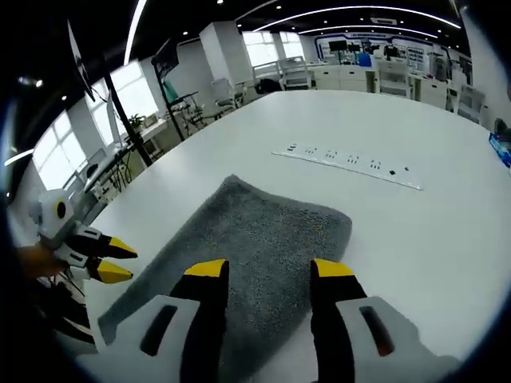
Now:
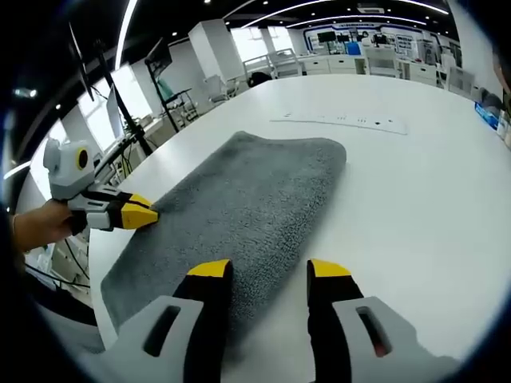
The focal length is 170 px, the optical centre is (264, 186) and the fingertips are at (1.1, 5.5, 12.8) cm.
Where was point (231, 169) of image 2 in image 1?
[219, 231]
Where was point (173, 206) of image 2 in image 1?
[161, 269]
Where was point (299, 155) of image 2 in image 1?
[297, 224]
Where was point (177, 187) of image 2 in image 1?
[163, 249]
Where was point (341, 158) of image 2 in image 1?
[345, 236]
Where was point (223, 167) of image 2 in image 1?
[211, 226]
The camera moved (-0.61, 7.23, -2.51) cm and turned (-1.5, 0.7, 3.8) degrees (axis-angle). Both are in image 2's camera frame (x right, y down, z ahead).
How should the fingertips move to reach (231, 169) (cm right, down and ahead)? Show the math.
In image 1: (219, 231)
Lens distortion: small
Without the rotation = (219, 231) rotated by (1.5, -0.7, -3.8) degrees = (220, 229)
Parallax in y = 229 - 169 = 60 px
Pixels from centre = 229 - 186 = 43 px
Depth = (focal length × move down - pixels from centre × move ahead) / parallax = (170 × 7.23 - 43 × (-2.51)) / 60 = (1229.1 - (-107.93)) / 60 = 1337.03 / 60 = 22.3 cm
Right of the camera = (x - centre x) × depth / focal length = (231 - 264) × 22.3 / 170 = -4.3 cm
Down from the camera = (y - centre y) × depth / focal length = (169 - 186) × 22.3 / 170 = -2.2 cm
From the fingertips = (right, down, depth) - fingertips = (-4.3, -2.2, 22.3) - (1.1, 5.5, 12.8) = (-5.4, -7.7, 9.5) cm
Between the fingers? no
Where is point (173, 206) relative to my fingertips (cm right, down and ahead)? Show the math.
In image 1: (161, 269)
Lens distortion: too large to triangulate
Depth by eye ≈ 19.1 cm
Right of the camera ≈ -11.4 cm
Down from the camera ≈ 2.5 cm
From the fingertips = (right, down, depth) - fingertips = (-11.4, 2.5, 19.1) - (1.1, 5.5, 12.8) = (-12.5, -3.0, 6.3) cm
Between the fingers? no
